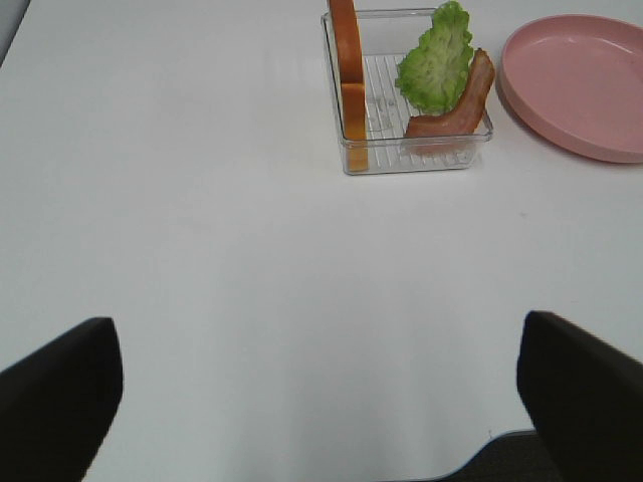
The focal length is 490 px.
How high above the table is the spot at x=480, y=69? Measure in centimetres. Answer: 7.9 centimeters
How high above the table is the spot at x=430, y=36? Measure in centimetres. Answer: 3.1 centimeters
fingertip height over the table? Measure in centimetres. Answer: 23.4 centimeters
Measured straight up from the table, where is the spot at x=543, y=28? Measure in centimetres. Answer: 2.2 centimeters
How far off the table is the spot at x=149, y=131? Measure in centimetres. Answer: 0.0 centimeters
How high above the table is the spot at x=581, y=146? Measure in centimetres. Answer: 1.7 centimeters
